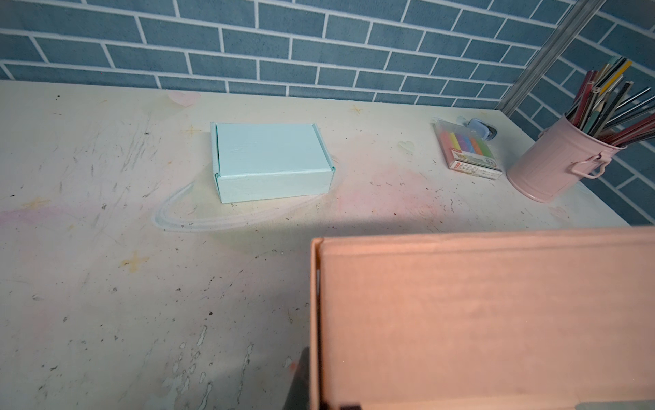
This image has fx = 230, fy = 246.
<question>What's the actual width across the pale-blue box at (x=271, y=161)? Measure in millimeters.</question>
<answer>Around 108 millimeters, I'd say.</answer>
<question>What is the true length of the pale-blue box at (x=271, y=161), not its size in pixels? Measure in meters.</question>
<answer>0.154 meters.</answer>
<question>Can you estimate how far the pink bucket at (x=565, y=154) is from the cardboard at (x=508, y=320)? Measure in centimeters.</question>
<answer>Best guess: 49.0 centimeters.</answer>
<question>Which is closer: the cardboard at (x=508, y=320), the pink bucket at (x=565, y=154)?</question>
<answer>The nearer one is the cardboard.</answer>
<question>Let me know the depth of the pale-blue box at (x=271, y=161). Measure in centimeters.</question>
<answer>Close to 30.0 centimeters.</answer>
